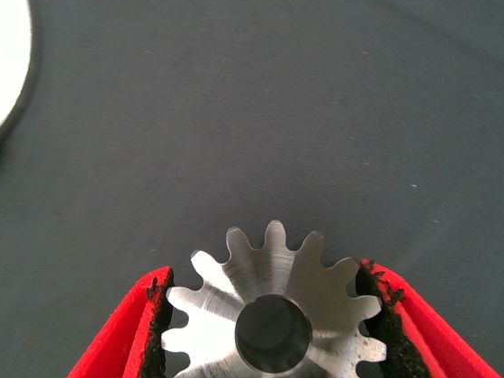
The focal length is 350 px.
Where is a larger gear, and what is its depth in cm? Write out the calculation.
Location: (272, 337)
Edges: (187, 314), (375, 314)
Apparent span = 375 - 187 = 188 px
Real span ≈ 4.1 cm
Depth = focal length * real span / apparent span = 350 * 4.1 / 188 = 7.6 cm
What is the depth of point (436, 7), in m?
0.169
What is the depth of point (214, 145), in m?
0.161
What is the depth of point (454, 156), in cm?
16.5
